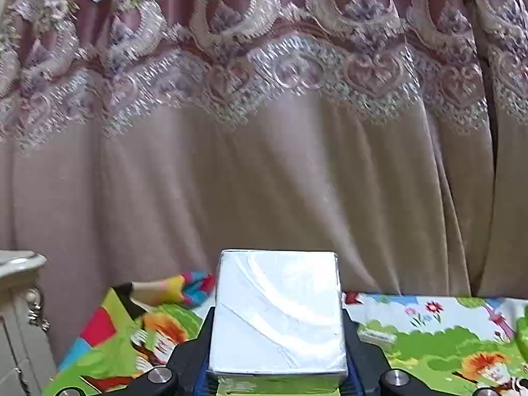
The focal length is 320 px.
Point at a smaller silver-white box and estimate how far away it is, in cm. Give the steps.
Position in the image: (280, 315)
Endpoints: (215, 312), (341, 314)
Apparent span = sqrt((341 - 215)^2 + (314 - 312)^2) = 126 px
Real span ≈ 3.9 cm
Depth = focal length * real span / apparent span = 320 * 3.9 / 126 = 9.9 cm
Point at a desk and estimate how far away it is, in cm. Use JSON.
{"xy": [462, 356], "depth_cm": 50.3}
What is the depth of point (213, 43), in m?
0.58
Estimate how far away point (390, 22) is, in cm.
50.1
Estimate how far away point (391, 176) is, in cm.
61.3
